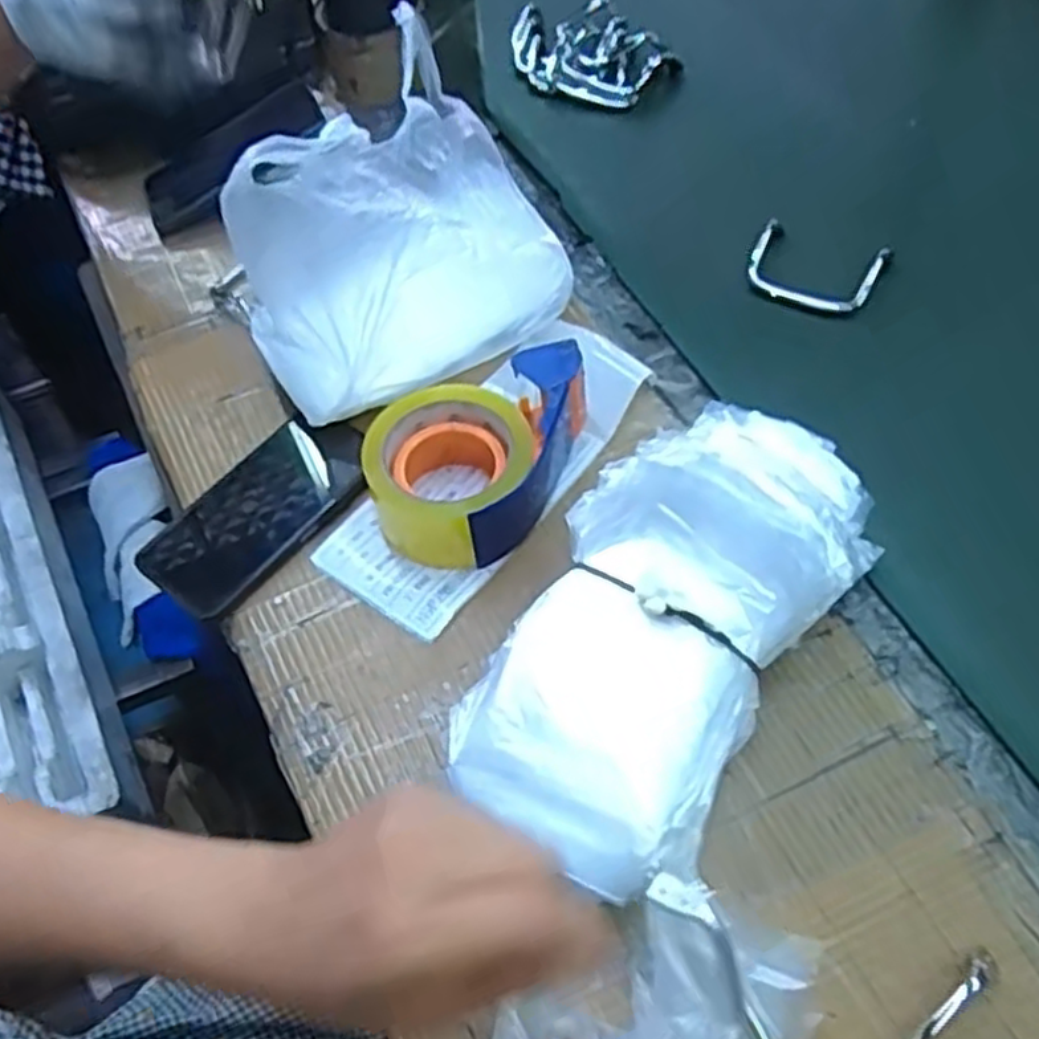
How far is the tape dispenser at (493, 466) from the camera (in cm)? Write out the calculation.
Edge pixels: (576, 342), (395, 552)
Physical size ≈ 17.6 cm
Size in pixels = sqrt((576 - 395)^2 + (552 - 342)^2) = 277 px
Focal length ≈ 920 px
Distance = focal length * physical size / size in pixels = 920 * 17.6 / 277 = 58.5 cm
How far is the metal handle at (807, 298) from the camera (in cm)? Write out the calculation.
Edge pixels: (748, 256), (877, 288)
Physical size ≈ 9.6 cm
Size in pixels = sqrt((877 - 748)^2 + (288 - 256)^2) = 133 px
Distance = focal length * physical size / size in pixels = 920 * 9.6 / 133 = 66.4 cm
